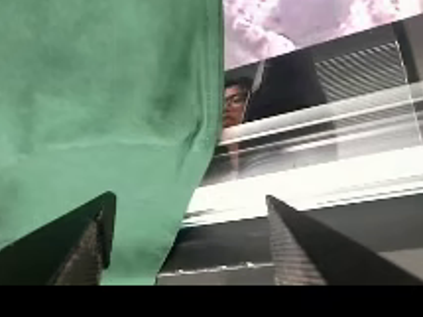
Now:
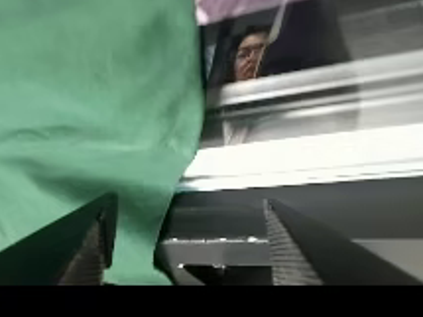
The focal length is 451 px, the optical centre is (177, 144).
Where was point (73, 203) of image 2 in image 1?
hidden
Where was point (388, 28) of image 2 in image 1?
[354, 75]
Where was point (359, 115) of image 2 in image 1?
[338, 148]
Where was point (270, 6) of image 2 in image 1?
[253, 62]
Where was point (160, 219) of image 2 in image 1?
[165, 254]
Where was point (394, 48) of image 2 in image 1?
[361, 90]
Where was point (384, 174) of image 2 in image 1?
[366, 199]
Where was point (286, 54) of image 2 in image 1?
[269, 100]
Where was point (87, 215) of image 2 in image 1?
on the gripper
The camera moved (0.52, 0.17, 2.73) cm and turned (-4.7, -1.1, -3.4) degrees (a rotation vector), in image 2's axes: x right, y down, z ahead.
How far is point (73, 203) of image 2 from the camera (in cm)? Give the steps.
Match in image 1: hidden, so can't triangulate
Estimated depth: about 30.9 cm
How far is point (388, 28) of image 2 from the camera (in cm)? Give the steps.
Match in image 1: (354, 75)
Lens distortion: small
With the camera's turn undone = (354, 75) rotated by (4.7, 1.1, 3.4) degrees = (372, 47)
Shift in y = 47 - 28 = 19 px
Pixels from centre = 47 - 144 = -97 px
Depth = (focal length * move down - pixels from centre * move ahead) / shift = (451 * 0.17 - (-97) * 2.73) / 19 = (76.67 - (-264.81)) / 19 = 341.48 / 19 = 18.0 cm
